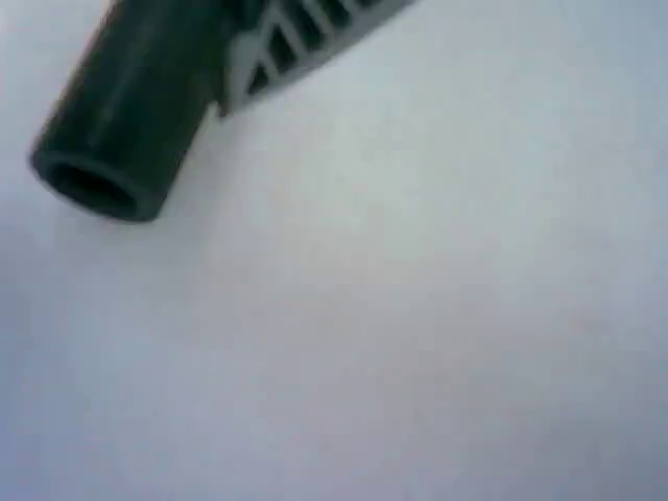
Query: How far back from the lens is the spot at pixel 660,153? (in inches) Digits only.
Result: 6.1
